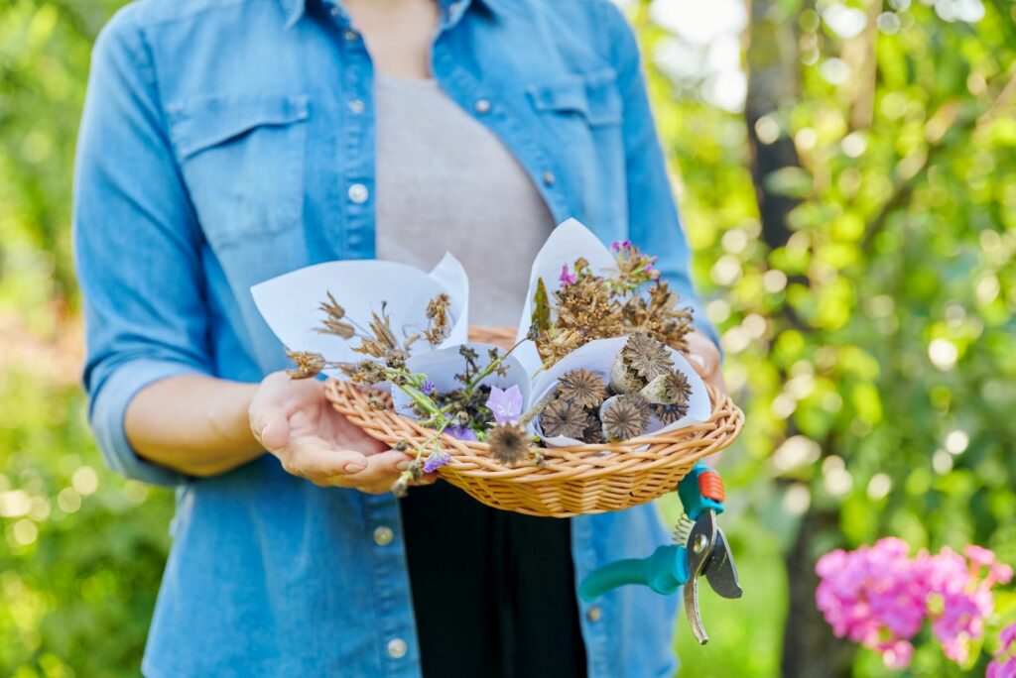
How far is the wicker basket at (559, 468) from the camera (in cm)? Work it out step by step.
Endpoints: (332, 408), (743, 413)
True span ~ 33.8 cm
Span in pixels = sqrt((743 - 332)**2 + (413 - 408)**2) = 411 px
Focal length ~ 1020 px
Depth = focal length * true span / span in pixels = 1020 * 33.8 / 411 = 83.9 cm
